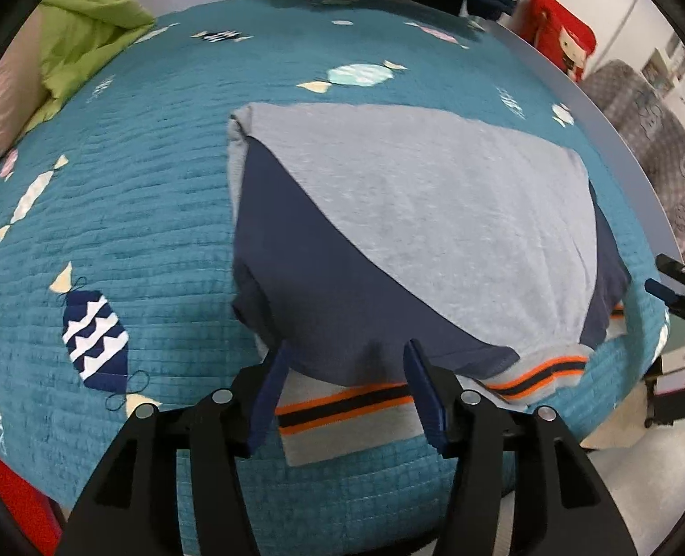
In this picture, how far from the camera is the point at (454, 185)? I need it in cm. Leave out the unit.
21.8

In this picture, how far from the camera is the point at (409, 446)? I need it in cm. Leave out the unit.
14.7

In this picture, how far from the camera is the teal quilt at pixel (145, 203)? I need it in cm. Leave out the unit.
19.3

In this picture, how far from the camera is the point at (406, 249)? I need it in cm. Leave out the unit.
18.6

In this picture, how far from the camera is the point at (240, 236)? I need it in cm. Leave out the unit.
17.3

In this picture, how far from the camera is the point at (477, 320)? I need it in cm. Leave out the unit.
17.3

